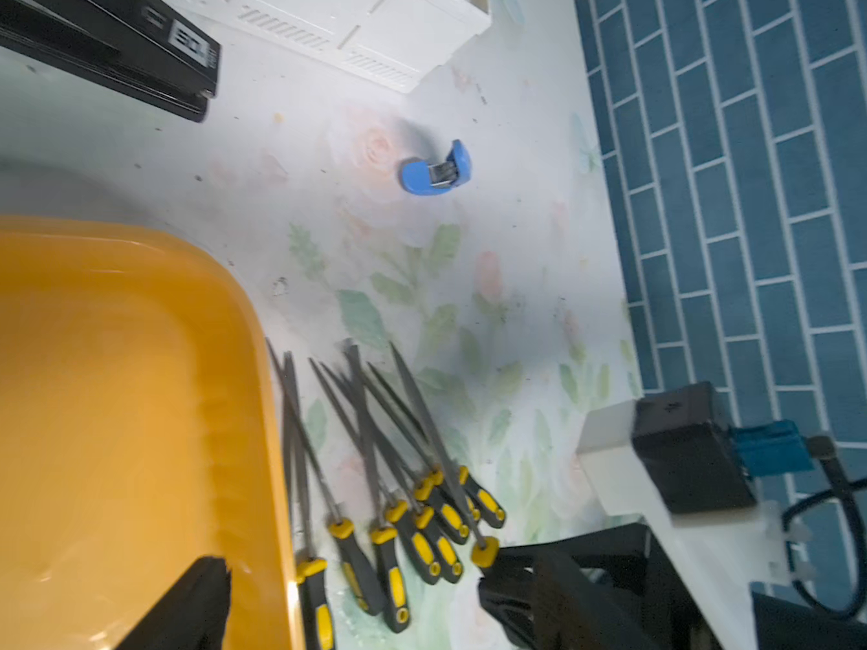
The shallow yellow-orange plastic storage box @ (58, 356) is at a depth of 0.20m.
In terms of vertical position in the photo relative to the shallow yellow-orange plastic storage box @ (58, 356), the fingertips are further down.
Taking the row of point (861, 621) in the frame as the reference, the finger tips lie above it.
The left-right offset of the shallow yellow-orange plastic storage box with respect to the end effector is 0.14m to the left.
